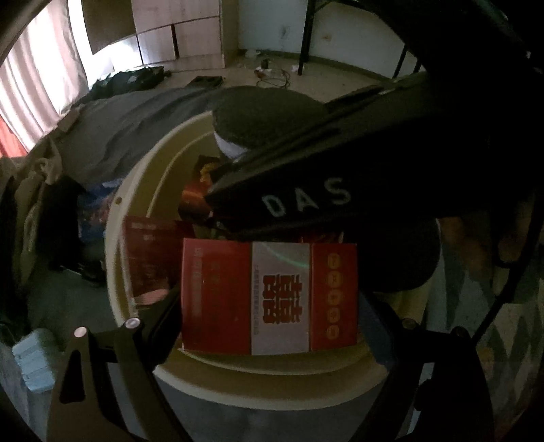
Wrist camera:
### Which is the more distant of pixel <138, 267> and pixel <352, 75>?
pixel <352, 75>

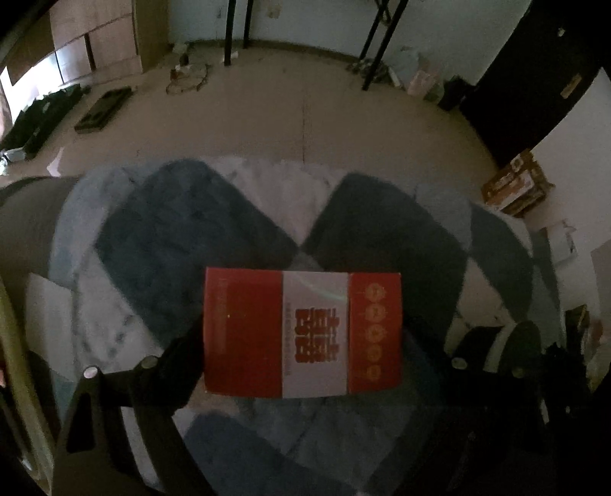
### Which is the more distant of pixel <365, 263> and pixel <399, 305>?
pixel <365, 263>

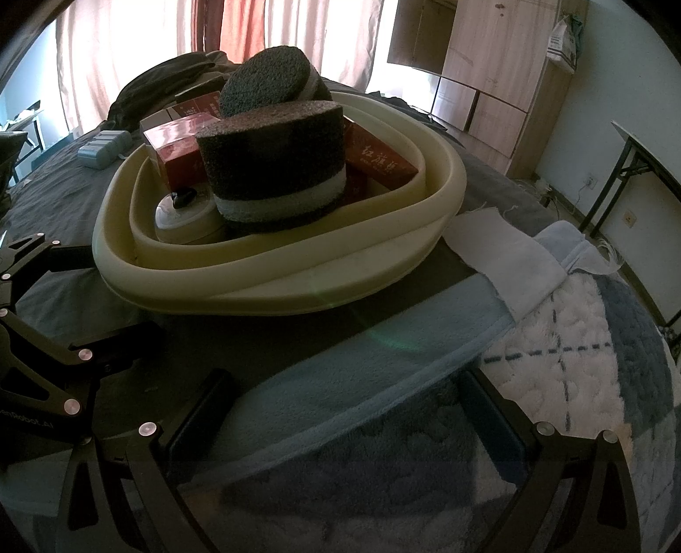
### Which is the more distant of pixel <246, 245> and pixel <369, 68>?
pixel <369, 68>

